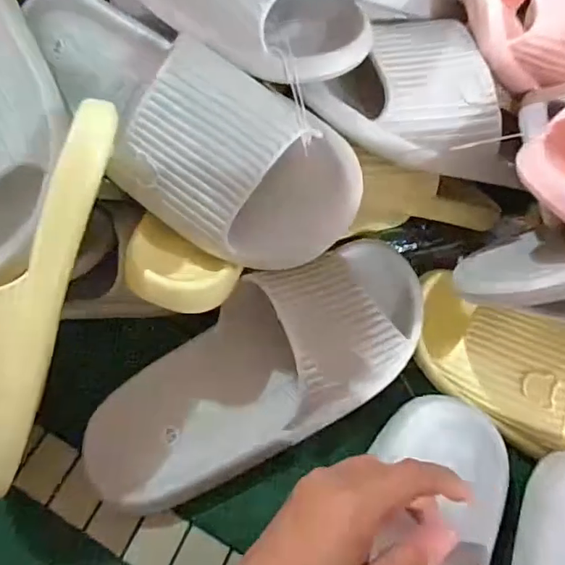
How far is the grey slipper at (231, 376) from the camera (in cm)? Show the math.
Edge pixels: (86, 474), (418, 278)
Real span across the view: about 28.3 cm
Span in the image = sqrt((418 - 86)^2 + (474 - 278)^2) = 386 px
Focal length: about 490 px
Distance = focal length * real span / span in the image = 490 * 28.3 / 386 = 35.9 cm
